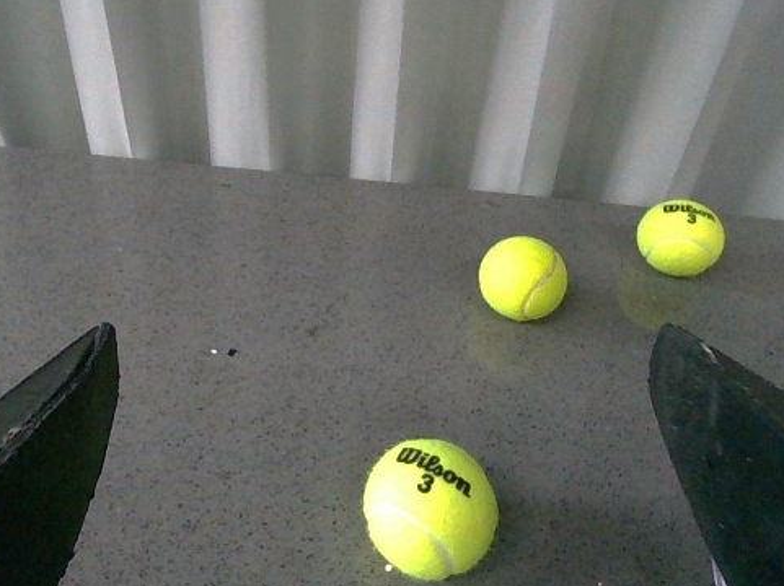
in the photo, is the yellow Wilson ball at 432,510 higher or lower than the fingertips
lower
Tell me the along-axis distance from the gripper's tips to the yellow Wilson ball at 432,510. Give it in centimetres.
12.5 centimetres
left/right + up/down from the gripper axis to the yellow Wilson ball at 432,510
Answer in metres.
right 0.047 metres, down 0.215 metres
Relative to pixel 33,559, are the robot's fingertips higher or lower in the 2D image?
higher
